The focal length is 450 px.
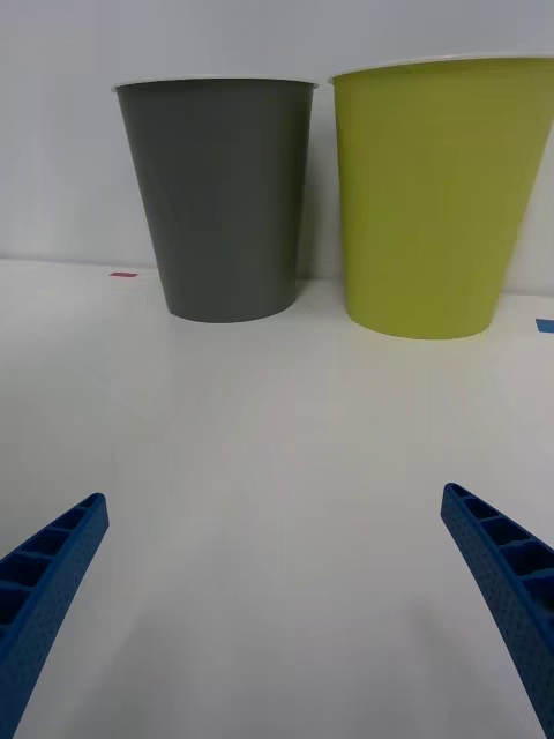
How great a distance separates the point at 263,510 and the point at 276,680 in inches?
3.49

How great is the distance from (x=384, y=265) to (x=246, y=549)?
0.300 m

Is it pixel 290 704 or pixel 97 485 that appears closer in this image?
pixel 290 704

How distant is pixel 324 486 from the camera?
265mm

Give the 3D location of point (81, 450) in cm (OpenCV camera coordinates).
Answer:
(-13.0, 5.4, 30.3)

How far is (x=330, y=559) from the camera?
0.220m

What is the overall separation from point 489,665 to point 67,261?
31.41 inches

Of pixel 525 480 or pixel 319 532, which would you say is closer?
pixel 319 532

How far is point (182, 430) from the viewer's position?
0.321 meters

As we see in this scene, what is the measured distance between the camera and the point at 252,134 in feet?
1.335

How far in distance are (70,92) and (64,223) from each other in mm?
194

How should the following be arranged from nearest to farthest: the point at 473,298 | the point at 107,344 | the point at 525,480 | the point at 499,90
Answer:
the point at 525,480 < the point at 499,90 < the point at 473,298 < the point at 107,344

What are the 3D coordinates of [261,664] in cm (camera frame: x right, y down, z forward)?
(-0.5, 11.6, 17.7)

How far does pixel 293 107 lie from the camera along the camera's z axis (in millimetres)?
417

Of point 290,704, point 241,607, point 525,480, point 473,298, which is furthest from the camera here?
point 473,298

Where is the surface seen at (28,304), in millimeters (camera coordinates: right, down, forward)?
(-317, -85, 577)

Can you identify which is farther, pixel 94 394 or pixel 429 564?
pixel 94 394

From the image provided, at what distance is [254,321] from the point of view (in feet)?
1.652

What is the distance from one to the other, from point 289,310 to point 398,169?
0.203 m

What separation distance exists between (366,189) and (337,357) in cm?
15.4

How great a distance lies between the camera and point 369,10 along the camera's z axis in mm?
478

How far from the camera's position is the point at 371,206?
413mm

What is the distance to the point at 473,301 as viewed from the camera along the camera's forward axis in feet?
1.404
